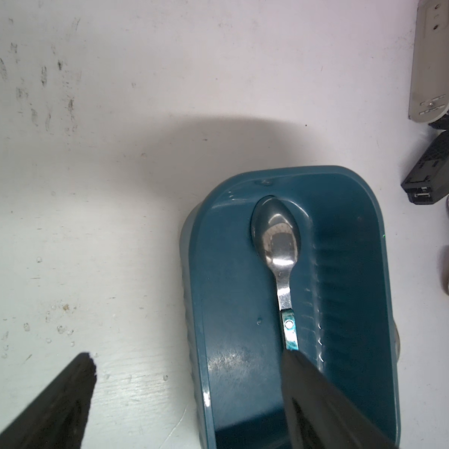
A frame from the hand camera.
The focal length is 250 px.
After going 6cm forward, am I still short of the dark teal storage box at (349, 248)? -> yes
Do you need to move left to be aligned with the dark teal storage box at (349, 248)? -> no
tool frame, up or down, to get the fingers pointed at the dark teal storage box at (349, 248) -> down
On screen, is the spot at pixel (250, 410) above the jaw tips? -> no
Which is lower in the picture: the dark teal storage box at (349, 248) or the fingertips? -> the fingertips
